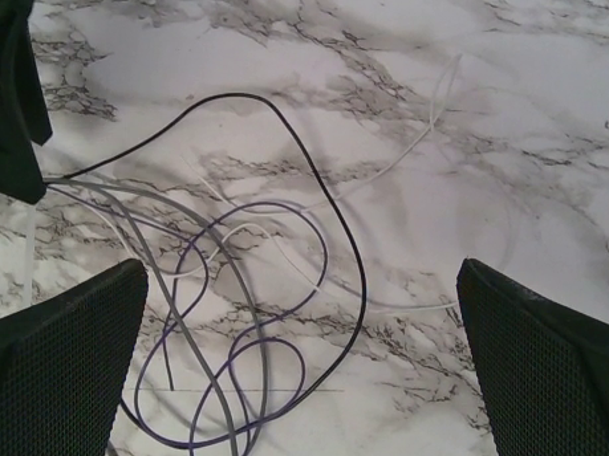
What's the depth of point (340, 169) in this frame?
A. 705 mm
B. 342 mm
B
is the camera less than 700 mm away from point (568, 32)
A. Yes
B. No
A
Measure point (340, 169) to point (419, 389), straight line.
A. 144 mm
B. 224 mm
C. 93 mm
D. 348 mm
A
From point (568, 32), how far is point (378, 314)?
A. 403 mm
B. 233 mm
B
